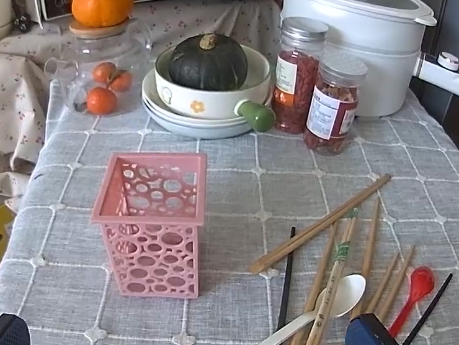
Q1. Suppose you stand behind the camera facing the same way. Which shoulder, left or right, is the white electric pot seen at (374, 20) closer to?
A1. right

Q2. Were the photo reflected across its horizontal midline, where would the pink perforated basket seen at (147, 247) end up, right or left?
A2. left

